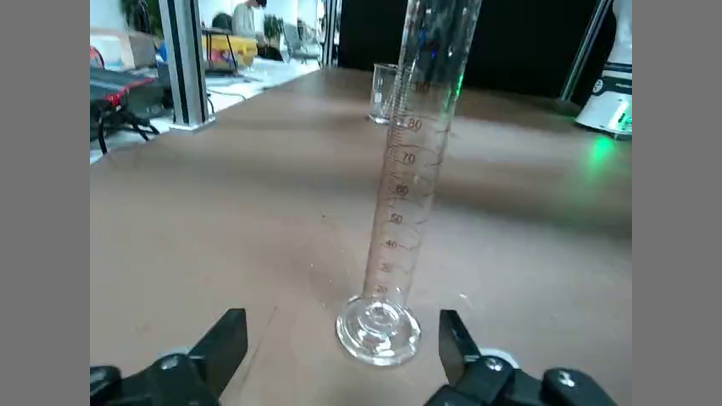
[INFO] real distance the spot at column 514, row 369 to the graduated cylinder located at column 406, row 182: 10 cm.
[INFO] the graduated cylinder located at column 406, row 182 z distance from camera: 17 cm.
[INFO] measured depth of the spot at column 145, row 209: 33 cm.
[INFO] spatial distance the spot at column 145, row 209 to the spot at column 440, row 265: 30 cm.
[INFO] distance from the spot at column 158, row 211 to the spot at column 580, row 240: 46 cm.
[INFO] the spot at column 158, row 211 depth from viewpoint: 33 cm.
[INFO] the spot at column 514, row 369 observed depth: 9 cm.
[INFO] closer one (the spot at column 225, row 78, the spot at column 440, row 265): The spot at column 440, row 265.
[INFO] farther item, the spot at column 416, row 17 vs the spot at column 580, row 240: The spot at column 580, row 240.
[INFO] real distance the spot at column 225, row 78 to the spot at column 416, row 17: 99 cm.
